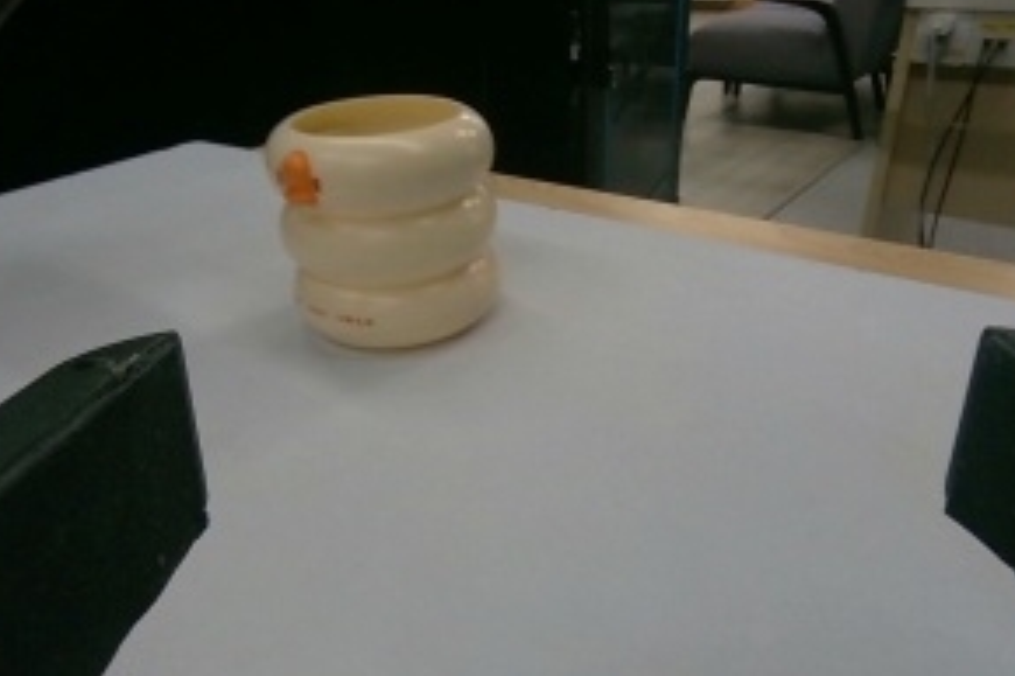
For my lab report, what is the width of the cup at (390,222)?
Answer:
About 9.5cm
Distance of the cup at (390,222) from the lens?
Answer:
About 32.7cm
